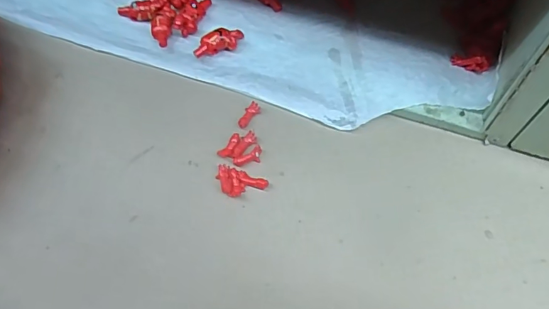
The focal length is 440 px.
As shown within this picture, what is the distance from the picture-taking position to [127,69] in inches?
14.22

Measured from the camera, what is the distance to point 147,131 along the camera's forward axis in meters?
0.342

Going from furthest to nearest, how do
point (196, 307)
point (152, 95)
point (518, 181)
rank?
point (152, 95) → point (518, 181) → point (196, 307)

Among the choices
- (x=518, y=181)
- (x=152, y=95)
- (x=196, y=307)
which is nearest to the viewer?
(x=196, y=307)

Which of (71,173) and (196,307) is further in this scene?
(71,173)

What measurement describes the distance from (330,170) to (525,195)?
13.9 cm

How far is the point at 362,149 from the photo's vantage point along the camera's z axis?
1.081ft

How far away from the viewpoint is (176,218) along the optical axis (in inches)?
12.31

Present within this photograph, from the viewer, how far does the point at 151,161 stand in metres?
0.331

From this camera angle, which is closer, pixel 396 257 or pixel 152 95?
pixel 396 257

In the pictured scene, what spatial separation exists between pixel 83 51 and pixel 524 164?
36.0 cm

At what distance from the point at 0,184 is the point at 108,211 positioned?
8.0 centimetres

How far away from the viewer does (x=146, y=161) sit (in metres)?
0.330

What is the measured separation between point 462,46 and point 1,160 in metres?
0.360

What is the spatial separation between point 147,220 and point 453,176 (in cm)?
22.3

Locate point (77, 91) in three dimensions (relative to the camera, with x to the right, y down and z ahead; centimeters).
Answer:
(-15.8, -5.1, 35.6)

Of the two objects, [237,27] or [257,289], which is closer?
[257,289]

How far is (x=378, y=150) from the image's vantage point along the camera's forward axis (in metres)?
0.329

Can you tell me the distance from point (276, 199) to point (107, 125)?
5.63 inches

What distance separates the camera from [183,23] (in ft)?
1.176

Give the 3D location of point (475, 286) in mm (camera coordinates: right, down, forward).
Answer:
(130, 86, 288)

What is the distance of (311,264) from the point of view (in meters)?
0.298

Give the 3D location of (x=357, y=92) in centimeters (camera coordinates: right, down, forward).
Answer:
(6.4, -4.8, 34.1)
